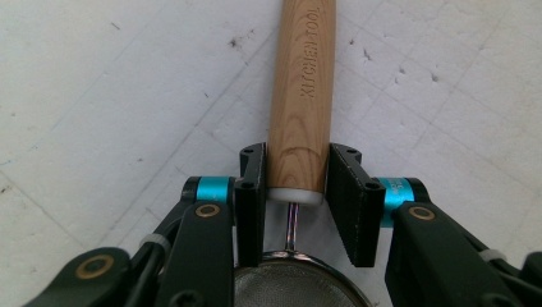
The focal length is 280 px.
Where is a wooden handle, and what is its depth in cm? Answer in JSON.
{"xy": [298, 142], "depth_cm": 8.4}
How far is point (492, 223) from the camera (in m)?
0.107
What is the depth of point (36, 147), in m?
0.118
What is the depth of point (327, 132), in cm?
9.1
